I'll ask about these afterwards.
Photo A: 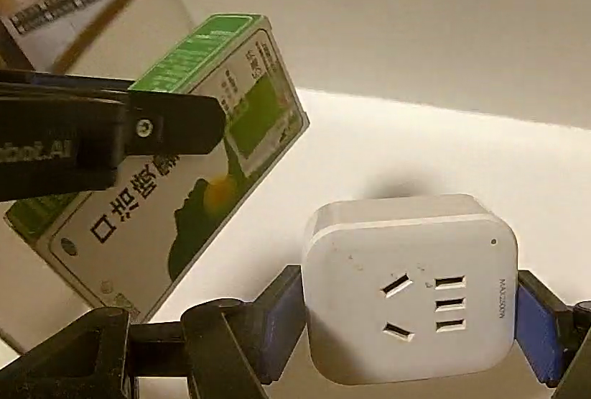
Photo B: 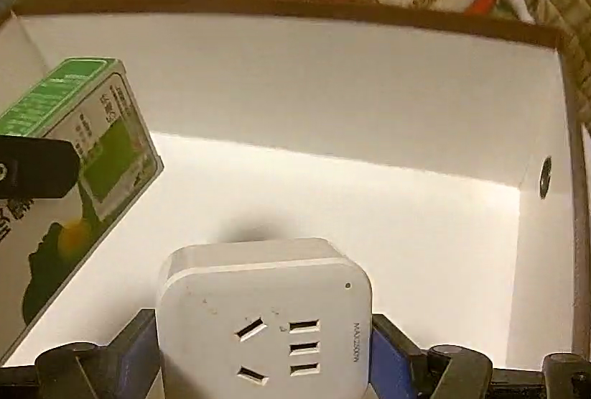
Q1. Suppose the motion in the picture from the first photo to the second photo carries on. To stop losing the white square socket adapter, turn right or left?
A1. left

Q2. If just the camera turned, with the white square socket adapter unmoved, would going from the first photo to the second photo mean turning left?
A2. no

